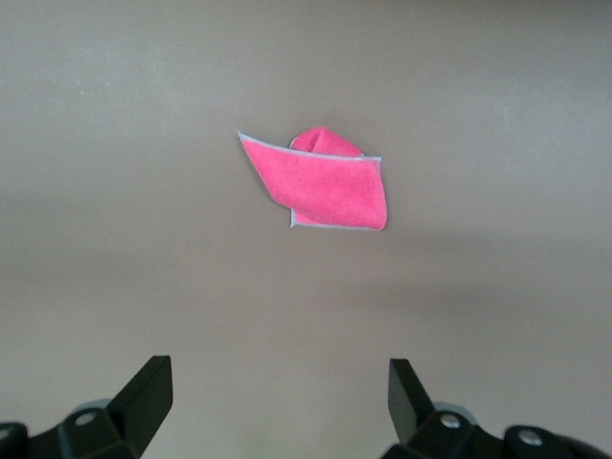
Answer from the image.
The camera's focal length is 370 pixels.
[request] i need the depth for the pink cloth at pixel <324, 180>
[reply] Roughly 50.5 centimetres
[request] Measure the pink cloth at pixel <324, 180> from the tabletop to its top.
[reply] Roughly 3.7 centimetres
